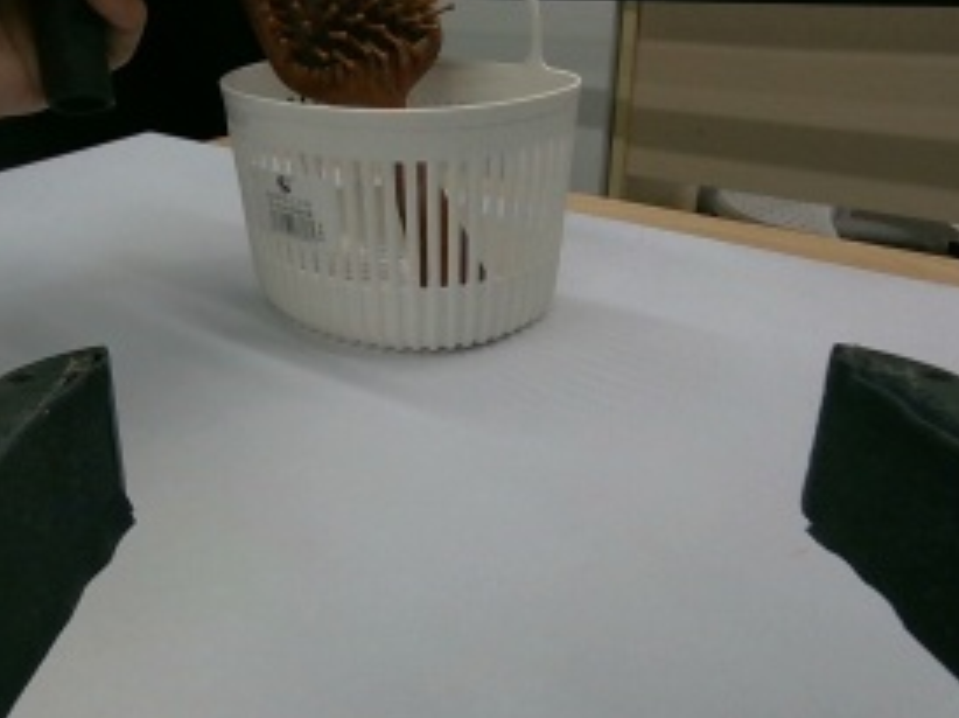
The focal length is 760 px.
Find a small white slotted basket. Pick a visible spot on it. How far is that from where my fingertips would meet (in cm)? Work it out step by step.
Where the fingertips would meet: pixel (457, 372), depth ≈ 11.2 cm
Small white slotted basket: pixel (400, 197), depth ≈ 28.4 cm
Ahead = object depth - fingertip depth = 28.4 - 11.2 = 17.2 cm
Right of the fingertips ≈ -0.8 cm
Down from the fingertips ≈ -5.5 cm
Straight-line distance = √(ahead² + right² + down²) = √(17.2² + (-0.8)² + (-5.5)²) = 18.1 cm
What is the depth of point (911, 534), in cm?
7.6
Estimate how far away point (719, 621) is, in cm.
19.1
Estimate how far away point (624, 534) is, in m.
0.219
